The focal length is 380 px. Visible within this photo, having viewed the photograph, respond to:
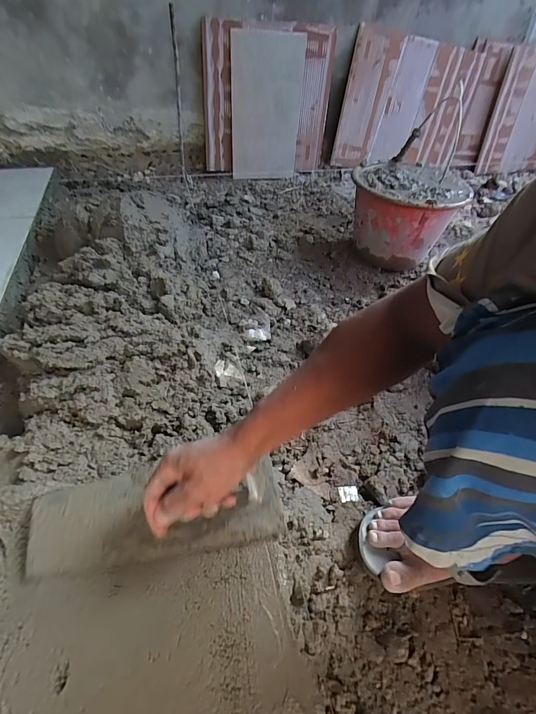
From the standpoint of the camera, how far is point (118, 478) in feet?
1.592

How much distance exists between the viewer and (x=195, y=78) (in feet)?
3.896

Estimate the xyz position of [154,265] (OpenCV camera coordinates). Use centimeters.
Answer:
(-24.6, -19.9, 81.8)

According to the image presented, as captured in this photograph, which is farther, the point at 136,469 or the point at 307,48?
the point at 307,48

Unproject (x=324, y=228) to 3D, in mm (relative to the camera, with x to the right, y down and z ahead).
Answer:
(173, -395, 1154)

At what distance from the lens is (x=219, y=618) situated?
1.305ft

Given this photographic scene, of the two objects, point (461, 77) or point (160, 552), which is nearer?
point (160, 552)

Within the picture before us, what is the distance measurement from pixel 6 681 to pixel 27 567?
98 millimetres

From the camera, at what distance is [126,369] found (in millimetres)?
588

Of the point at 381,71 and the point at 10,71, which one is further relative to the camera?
the point at 381,71

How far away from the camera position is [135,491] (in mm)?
473

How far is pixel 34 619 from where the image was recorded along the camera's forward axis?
0.391m

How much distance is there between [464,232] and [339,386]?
106.5 centimetres

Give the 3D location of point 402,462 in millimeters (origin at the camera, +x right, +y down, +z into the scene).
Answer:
(217, 170, 608)

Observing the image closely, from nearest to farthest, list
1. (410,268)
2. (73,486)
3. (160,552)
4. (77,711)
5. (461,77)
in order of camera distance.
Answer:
(77,711) → (160,552) → (73,486) → (410,268) → (461,77)

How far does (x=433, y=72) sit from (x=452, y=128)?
221mm

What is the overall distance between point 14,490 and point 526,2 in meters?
1.958

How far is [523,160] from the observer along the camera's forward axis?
157.5cm

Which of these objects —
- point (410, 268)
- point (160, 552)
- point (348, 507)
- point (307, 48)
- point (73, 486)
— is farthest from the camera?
point (307, 48)

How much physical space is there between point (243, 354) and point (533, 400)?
583mm

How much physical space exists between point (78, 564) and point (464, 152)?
1791mm

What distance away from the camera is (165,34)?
41.72 inches

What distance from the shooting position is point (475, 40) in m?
1.306
